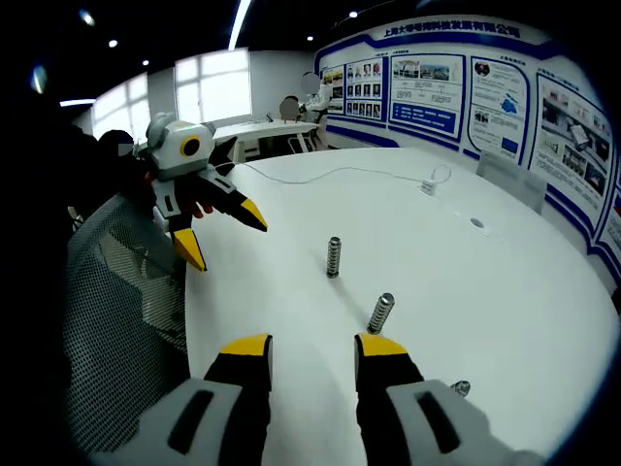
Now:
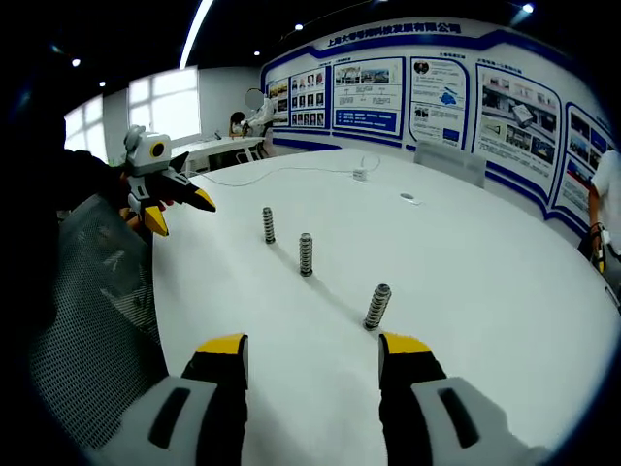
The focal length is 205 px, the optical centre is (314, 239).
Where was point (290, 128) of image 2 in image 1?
[345, 117]
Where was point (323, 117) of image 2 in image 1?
[380, 109]
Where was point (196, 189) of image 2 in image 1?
[242, 200]
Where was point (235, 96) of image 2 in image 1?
[289, 79]
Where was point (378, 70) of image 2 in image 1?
[438, 66]
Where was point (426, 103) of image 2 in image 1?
[487, 108]
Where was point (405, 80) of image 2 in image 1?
[465, 80]
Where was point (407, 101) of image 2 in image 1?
[466, 103]
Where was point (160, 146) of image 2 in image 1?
[194, 142]
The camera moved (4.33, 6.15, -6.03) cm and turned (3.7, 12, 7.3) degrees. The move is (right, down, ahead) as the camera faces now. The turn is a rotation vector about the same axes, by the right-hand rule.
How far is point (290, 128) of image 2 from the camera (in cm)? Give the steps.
In image 1: (345, 117)
Lens distortion: too large to triangulate
Depth by eye ≈ 354.2 cm
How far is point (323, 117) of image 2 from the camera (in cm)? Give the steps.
In image 1: (380, 109)
Lens distortion: too large to triangulate
Depth by eye ≈ 282.7 cm
